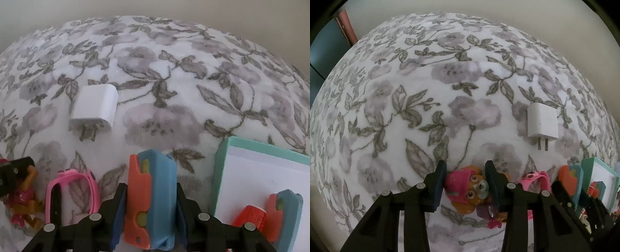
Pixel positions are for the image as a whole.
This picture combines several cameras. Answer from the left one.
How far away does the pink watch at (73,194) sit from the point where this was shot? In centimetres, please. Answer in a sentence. The z-distance from the camera to the pink watch at (73,194) is 11.7 centimetres.
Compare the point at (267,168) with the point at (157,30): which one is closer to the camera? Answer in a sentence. In this photo, of the point at (267,168) and the point at (157,30), the one closer to the camera is the point at (267,168).
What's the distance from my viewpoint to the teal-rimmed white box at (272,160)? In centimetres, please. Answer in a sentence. The teal-rimmed white box at (272,160) has a depth from the camera of 12.0 centimetres.
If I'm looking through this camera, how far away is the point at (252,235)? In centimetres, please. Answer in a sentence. Seen from the camera, the point at (252,235) lies at a depth of 5.3 centimetres.
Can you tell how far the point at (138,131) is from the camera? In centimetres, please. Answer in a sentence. Measured from the camera, the point at (138,131) is 14.9 centimetres away.
